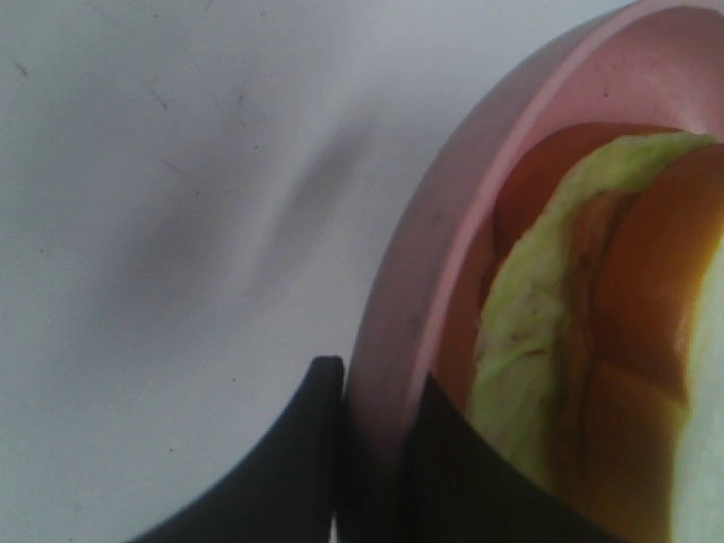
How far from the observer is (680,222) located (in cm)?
11.4

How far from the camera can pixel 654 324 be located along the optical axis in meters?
0.11

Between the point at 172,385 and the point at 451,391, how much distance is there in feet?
0.47

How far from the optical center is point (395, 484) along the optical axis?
0.09 meters

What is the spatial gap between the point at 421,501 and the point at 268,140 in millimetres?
188

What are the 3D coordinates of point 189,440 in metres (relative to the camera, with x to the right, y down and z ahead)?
(-0.070, 0.078, 0.232)

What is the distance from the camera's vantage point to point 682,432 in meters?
0.11

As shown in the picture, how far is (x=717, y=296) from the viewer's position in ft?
0.37

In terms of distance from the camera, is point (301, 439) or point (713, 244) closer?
point (301, 439)

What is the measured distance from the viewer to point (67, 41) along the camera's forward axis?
0.623ft

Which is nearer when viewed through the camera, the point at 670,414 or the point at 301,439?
the point at 301,439

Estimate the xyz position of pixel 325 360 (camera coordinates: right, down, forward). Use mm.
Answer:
(-7, 22, 113)

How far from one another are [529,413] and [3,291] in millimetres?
167

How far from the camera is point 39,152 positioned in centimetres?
18.8

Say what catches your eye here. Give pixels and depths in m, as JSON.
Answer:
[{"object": "round pink plate", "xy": [420, 226], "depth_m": 0.095}, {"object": "sandwich", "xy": [587, 373], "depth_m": 0.121}]

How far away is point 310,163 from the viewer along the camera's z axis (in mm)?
252

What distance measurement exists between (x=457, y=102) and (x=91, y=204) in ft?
0.63
